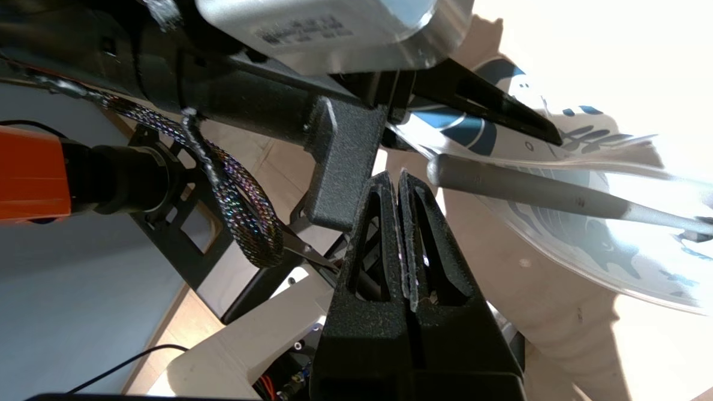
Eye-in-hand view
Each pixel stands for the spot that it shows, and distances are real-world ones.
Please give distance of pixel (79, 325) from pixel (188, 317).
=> About 306 millimeters.
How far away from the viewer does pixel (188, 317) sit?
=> About 1224 millimeters.
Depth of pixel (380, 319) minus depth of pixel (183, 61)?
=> About -47 millimeters.
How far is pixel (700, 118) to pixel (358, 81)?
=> About 190 millimeters.
